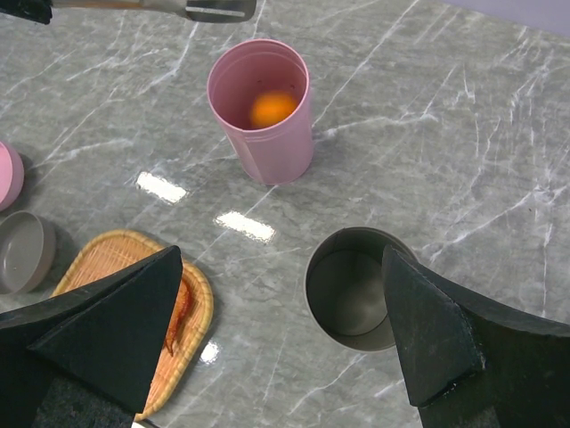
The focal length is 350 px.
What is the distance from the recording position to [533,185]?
1.498ft

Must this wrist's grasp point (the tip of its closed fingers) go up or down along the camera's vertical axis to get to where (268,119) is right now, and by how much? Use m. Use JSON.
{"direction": "up", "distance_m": 0.135}

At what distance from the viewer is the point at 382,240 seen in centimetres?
32.8

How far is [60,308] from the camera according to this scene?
0.271 feet

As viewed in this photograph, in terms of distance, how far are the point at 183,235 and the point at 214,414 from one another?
225 mm

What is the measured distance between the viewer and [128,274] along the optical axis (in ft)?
0.356

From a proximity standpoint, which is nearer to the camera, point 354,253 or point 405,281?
point 405,281

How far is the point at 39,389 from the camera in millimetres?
68

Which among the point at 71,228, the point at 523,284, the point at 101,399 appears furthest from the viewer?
the point at 71,228

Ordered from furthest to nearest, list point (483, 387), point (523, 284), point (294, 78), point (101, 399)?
1. point (523, 284)
2. point (294, 78)
3. point (101, 399)
4. point (483, 387)

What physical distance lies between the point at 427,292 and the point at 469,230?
40.0 centimetres

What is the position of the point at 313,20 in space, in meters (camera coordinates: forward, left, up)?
(0.547, -0.034, 0.301)

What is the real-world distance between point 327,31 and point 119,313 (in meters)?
0.548

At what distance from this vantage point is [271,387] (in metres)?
0.420

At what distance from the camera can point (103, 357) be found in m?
0.090

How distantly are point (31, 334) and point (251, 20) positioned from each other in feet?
1.934

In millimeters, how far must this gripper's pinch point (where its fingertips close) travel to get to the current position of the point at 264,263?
314

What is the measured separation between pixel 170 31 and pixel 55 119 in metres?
0.227

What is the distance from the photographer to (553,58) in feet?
1.642

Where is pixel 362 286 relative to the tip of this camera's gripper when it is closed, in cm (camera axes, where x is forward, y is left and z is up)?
(28.3, -9.2, -7.3)

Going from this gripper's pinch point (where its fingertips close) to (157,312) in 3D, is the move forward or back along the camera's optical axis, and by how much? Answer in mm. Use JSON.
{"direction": "back", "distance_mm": 26}

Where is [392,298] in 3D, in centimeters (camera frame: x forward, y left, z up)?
(13.3, -3.8, -3.3)

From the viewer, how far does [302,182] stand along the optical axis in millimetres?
481

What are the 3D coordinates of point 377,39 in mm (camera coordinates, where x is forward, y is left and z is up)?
(529, -130, 262)

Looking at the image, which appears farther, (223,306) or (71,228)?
(71,228)

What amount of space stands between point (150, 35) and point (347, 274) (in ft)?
1.599
